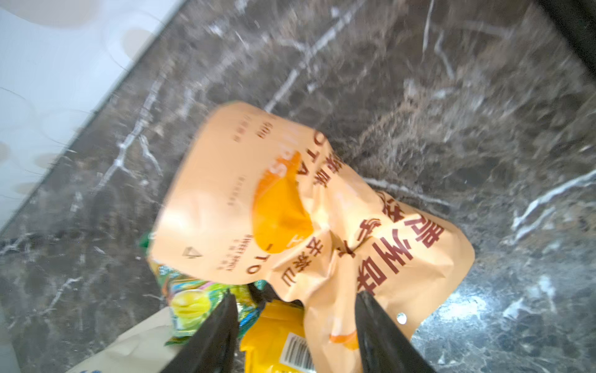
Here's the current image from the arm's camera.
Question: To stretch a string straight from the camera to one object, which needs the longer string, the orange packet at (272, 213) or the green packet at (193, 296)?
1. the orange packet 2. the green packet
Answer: 2

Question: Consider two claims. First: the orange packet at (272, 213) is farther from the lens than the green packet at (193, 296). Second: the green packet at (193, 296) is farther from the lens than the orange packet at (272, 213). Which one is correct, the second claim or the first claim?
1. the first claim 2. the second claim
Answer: 2

